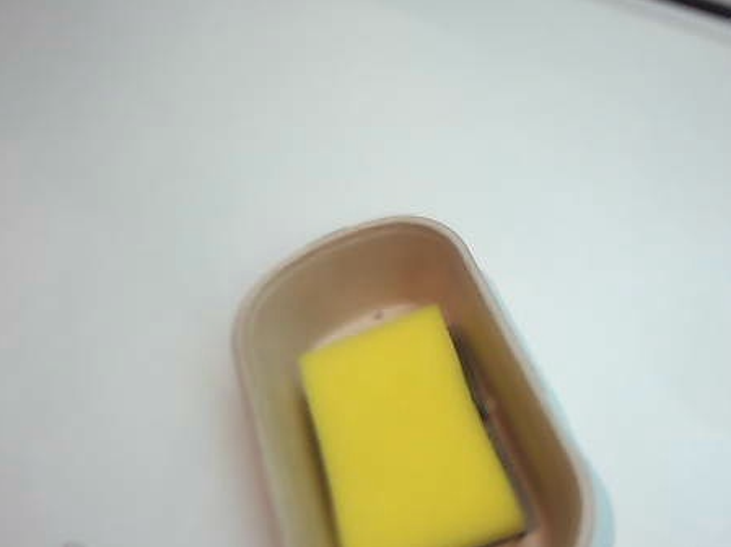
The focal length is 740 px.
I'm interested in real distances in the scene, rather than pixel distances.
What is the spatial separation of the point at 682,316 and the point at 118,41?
486 mm

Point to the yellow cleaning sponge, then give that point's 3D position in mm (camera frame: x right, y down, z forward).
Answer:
(409, 445), at (18, 69, 294)

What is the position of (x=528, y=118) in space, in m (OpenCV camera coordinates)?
(0.094, -0.090, 0.428)

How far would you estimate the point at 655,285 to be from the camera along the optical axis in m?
0.340

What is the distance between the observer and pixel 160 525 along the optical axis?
1.133ft

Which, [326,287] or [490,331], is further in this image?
[326,287]

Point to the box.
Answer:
[256, 396]

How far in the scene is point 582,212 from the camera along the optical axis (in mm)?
377

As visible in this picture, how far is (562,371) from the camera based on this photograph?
12.97 inches

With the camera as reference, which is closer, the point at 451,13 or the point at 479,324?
the point at 479,324

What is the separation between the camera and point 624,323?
334 millimetres

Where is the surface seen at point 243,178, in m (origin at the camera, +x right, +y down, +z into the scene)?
(-0.076, -0.060, 0.470)

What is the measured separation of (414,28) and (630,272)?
0.248 m

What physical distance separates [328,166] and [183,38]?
21.1cm

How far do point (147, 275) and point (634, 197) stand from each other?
278 millimetres

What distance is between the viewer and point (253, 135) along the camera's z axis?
0.491m

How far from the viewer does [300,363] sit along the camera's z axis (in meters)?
0.336

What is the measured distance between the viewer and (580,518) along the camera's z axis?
24.4cm
